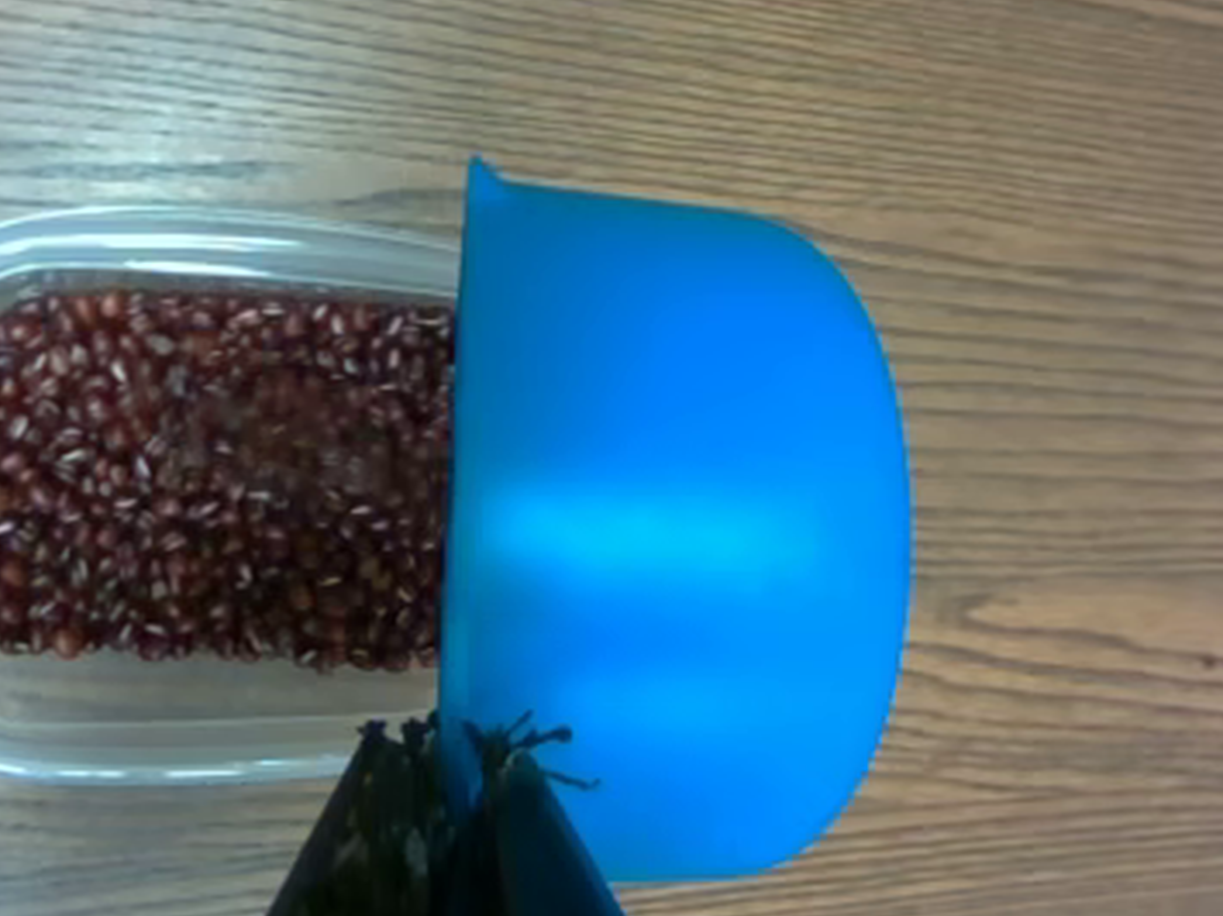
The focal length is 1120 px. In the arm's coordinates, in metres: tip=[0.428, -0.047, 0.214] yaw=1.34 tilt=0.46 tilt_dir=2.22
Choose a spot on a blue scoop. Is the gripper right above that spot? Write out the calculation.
Blue scoop: at (676, 583)
Where the gripper would land: (245, 480)
Gap right in the picture ≈ 0.021 m
Gap up in the picture ≈ 0.017 m (measured in the arm's xy plane; from this camera angle, the point appears below the landing spot)
Picture right, in the arm's axes = (cos(yaw), sin(yaw)) = (cos(1.34), sin(1.34)) = (0.229, 0.973)
Picture up, in the arm's axes = (-sin(yaw), cos(yaw)) = (-0.973, 0.229)
Move = gap right * picture right + gap up * picture up = 0.021 * (0.229, 0.973) + 0.017 * (-0.973, 0.229) = (-0.012, 0.024) m
Target = tip + move = (0.428, -0.047) + (-0.012, 0.024) = (0.416, -0.023) m
Length of the move = sqrt((-0.012)^2 + 0.024^2) = 0.027 m
Lined up (within 0.02 m)? 0.027 >= 0.02, so no
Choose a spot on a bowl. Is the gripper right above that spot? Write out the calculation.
Bowl: at (105, 721)
Where the gripper would land: (245, 480)
Gap right in the picture ≈ -0.034 m
Gap up in the picture ≈ -0.053 m
Picture right, in the arm's axes = (cos(yaw), sin(yaw)) = (cos(1.34), sin(1.34)) = (0.229, 0.973)
Picture up, in the arm's axes = (-sin(yaw), cos(yaw)) = (-0.973, 0.229)
Move = gap right * picture right + gap up * picture up = -0.034 * (0.229, 0.973) + (-0.053) * (-0.973, 0.229) = (0.044, -0.045) m
Target = tip + move = (0.428, -0.047) + (0.044, -0.045) = (0.472, -0.092) m
Length of the move = sqrt(0.044^2 + (-0.045)^2) = 0.063 m
Lined up (within 0.02 m)? 0.063 >= 0.02, so no
